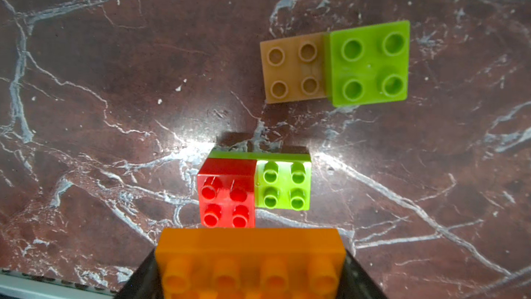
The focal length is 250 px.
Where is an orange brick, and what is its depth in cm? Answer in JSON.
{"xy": [250, 246], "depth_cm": 8.4}
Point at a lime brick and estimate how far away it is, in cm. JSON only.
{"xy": [284, 184], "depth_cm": 15.0}
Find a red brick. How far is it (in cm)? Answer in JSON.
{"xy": [225, 193], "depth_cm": 13.8}
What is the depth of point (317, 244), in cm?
8.4
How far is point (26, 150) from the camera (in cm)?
18.1
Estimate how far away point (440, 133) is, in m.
0.14
